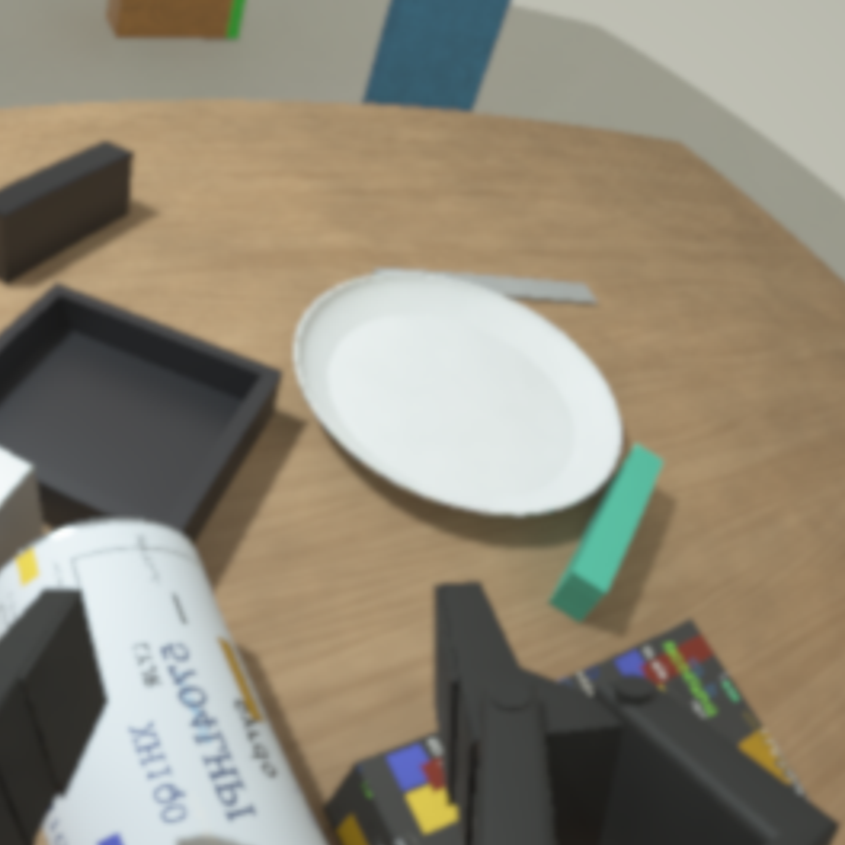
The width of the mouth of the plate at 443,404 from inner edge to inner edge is 0.158m.
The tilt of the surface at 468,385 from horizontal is 0°.
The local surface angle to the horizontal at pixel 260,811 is 30°.
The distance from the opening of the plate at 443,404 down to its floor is 0.014m.
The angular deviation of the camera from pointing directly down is 48°.
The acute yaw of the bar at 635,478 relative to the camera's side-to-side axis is 61°.
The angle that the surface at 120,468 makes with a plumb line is 90°.
